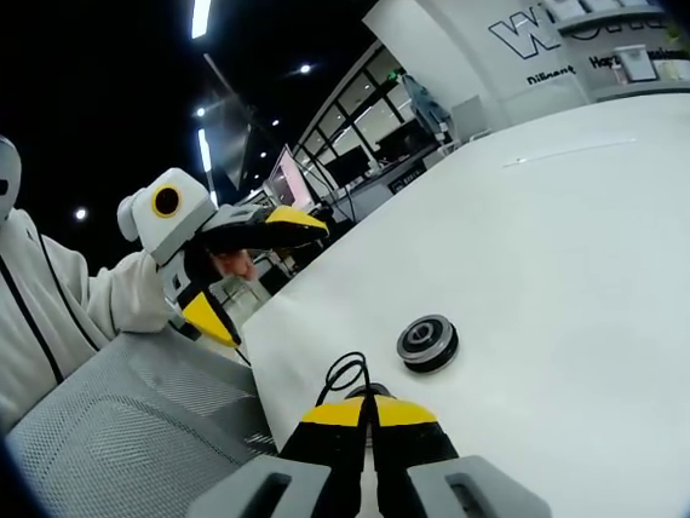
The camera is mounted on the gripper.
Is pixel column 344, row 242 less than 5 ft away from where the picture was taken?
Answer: Yes.
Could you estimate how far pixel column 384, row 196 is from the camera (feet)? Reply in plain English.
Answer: 7.4 ft or so.
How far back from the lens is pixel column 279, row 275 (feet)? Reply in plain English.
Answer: 13.3 ft, roughly.
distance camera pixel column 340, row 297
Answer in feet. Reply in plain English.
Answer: Approximately 1.2 ft.
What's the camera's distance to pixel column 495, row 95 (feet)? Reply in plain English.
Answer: That's 5.5 ft.
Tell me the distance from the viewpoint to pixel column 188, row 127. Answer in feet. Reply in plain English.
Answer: I'd estimate 8.1 ft.
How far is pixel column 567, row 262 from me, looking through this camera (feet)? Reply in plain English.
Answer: Looks like 0.5 ft.
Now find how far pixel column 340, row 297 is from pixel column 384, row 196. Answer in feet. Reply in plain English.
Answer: Straight line: 6.6 ft.
